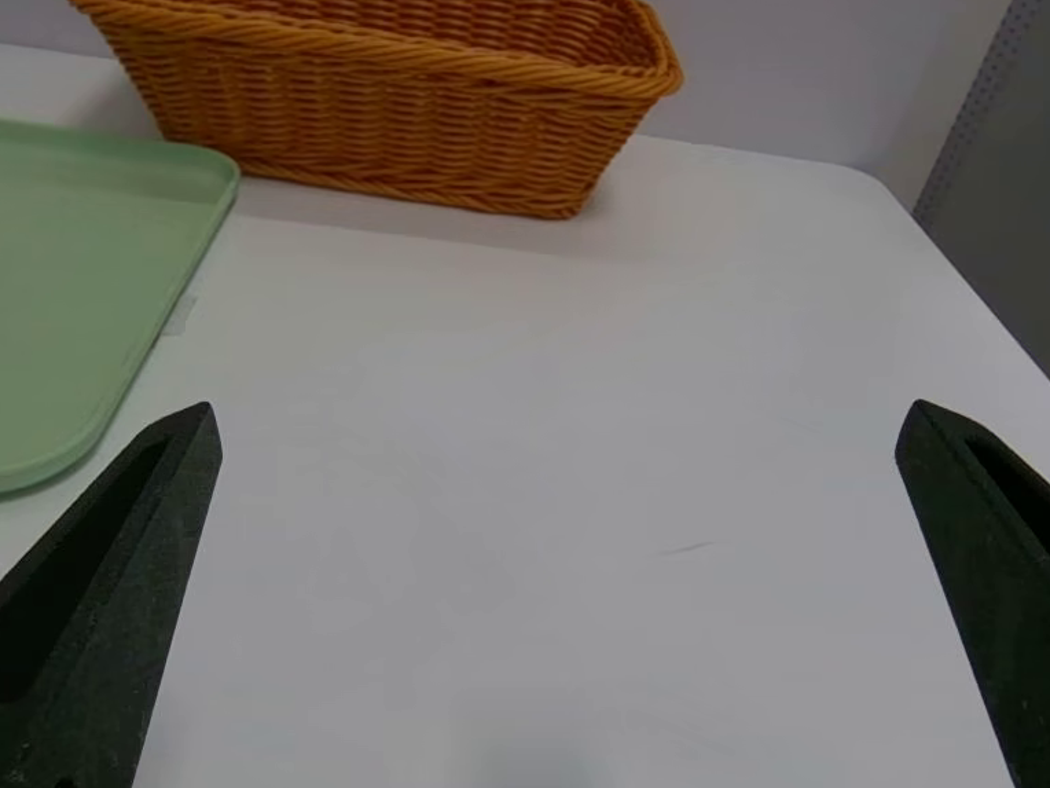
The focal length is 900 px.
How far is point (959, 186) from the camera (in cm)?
67.8
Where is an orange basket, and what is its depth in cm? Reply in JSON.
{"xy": [450, 87], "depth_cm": 41.3}
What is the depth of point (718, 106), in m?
0.60
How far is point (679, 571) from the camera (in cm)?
28.7
